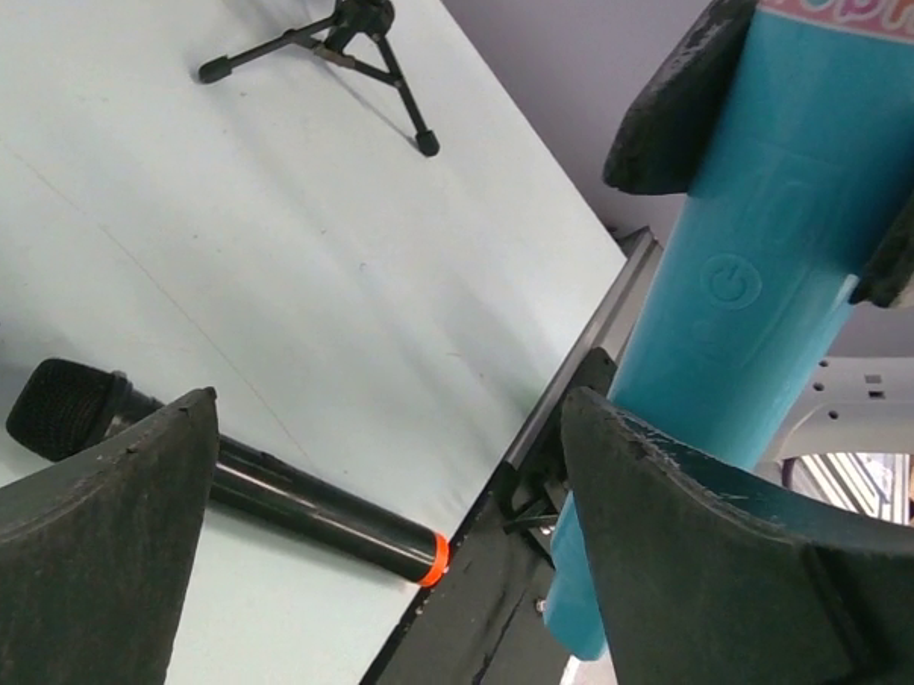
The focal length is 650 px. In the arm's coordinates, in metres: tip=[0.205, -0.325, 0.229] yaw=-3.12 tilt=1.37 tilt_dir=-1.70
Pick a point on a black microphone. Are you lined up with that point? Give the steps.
Black microphone: pixel (78, 403)
Where the gripper would land, going straight down: (125, 528)
Gap right in the image ≈ -0.038 m
Gap up in the image ≈ 0.044 m
Image right, in the arm's axes = (cos(yaw), sin(yaw)) = (cos(-3.12), sin(-3.12)) = (-1.000, -0.022)
Image up, in the arm's axes = (-sin(yaw), cos(yaw)) = (0.022, -1.000)
Move = gap right * image right + gap up * image up = -0.038 * (-1.000, -0.022) + 0.044 * (0.022, -1.000) = (0.039, -0.043) m
New position = tip + move = (0.205, -0.325) + (0.039, -0.043) = (0.244, -0.368) m
Distance to move = sqrt(0.039^2 + (-0.043)^2) = 0.058 m
Lined up (within 0.02 m)? 0.058 >= 0.02, so no
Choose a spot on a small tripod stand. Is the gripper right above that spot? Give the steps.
Small tripod stand: pixel (363, 6)
Where the gripper would land, going straight down: (125, 528)
Gap right in the image ≈ 0.082 m
Gap up in the image ≈ 0.347 m
Image right, in the arm's axes = (cos(yaw), sin(yaw)) = (cos(-3.12), sin(-3.12)) = (-1.000, -0.022)
Image up, in the arm's axes = (-sin(yaw), cos(yaw)) = (0.022, -1.000)
Move = gap right * image right + gap up * image up = 0.082 * (-1.000, -0.022) + 0.347 * (0.022, -1.000) = (-0.074, -0.349) m
New position = tip + move = (0.205, -0.325) + (-0.074, -0.349) = (0.131, -0.674) m
Distance to move = sqrt((-0.074)^2 + (-0.349)^2) = 0.357 m
Lined up (within 0.02 m)? 0.357 >= 0.02, so no
